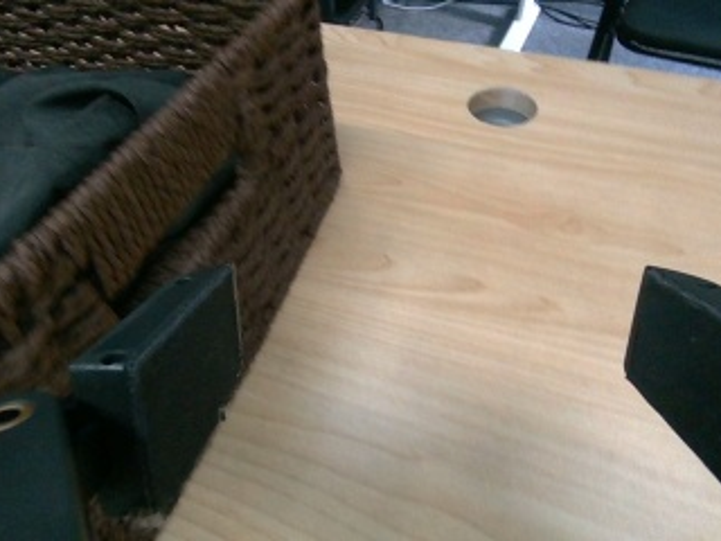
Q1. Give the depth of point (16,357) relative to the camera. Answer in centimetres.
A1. Its depth is about 12.2 centimetres.

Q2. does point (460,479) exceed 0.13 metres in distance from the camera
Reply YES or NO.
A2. YES.

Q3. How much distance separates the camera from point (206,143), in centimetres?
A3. About 16.6 centimetres from the camera.

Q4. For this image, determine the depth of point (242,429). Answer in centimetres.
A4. Roughly 21.0 centimetres from the viewpoint.

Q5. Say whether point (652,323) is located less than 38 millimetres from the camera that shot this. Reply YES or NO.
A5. NO.

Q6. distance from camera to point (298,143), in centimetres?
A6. I'd estimate 23.5 centimetres.

